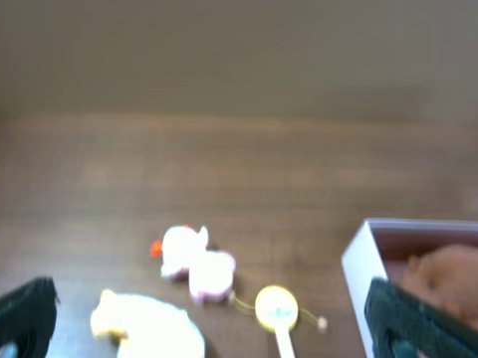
In the camera image, which way does the gripper travel when it goes straight from the plush at pixel <461, 278> over to the pink hatted toy at pixel <208, 267>: right or left? Answer: Left.
Viewed in portrait after a clockwise quarter-turn, does the plush at pixel <461, 278> lie toward the top or bottom? Answer: Bottom.
